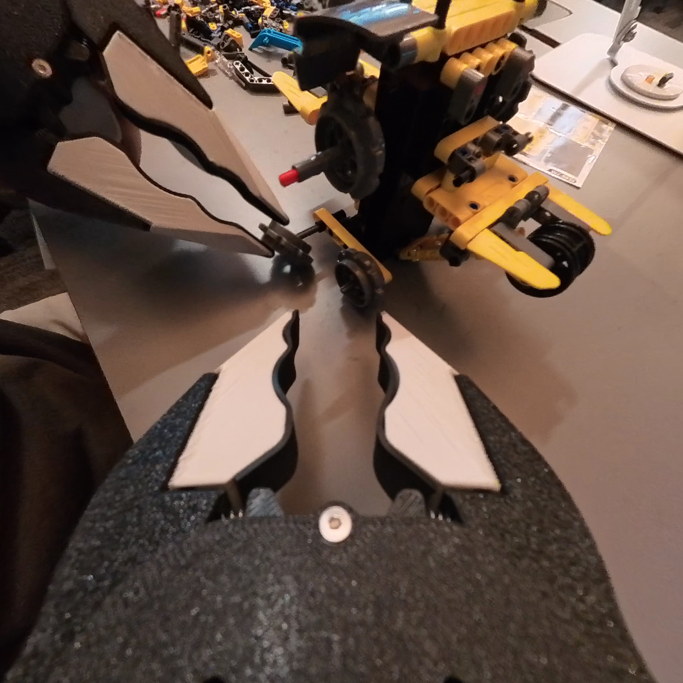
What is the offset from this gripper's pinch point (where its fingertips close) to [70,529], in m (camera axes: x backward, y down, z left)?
(-0.013, 0.123, 0.157)

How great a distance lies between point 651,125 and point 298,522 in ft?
1.56

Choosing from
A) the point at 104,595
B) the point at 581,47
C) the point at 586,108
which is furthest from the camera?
the point at 581,47

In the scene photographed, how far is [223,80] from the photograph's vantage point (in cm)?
29.2

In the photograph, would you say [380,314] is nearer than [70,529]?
Yes

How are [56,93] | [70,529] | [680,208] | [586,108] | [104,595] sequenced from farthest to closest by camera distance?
[586,108]
[680,208]
[70,529]
[56,93]
[104,595]

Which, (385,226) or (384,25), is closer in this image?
(384,25)

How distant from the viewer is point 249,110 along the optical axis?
0.27 metres

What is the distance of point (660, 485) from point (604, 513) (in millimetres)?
40

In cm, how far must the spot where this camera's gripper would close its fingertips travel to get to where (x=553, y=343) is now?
14.6

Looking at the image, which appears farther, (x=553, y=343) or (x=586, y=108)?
(x=586, y=108)

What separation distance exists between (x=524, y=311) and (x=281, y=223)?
0.17 meters

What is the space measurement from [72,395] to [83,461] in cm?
5.6

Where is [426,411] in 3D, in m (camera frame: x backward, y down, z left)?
(-0.080, 0.020, -0.024)

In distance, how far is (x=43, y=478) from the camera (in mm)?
169

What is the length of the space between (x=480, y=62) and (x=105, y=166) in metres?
0.16

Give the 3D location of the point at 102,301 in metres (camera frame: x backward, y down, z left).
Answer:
(-0.185, -0.026, 0.154)

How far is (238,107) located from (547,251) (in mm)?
303

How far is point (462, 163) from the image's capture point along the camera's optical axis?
0.12 meters

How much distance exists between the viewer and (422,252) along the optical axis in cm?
18.5

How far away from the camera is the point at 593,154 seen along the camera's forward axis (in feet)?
0.90

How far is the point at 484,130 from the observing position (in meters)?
0.13

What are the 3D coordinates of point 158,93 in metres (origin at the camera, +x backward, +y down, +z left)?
(-0.133, -0.115, 0.085)

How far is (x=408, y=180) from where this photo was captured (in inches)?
5.67

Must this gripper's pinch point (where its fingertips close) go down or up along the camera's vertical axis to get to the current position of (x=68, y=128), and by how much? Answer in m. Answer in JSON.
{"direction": "up", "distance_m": 0.087}

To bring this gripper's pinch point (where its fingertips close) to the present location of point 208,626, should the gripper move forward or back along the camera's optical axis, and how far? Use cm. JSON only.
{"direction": "back", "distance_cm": 11.2}

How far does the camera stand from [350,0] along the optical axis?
0.27 m
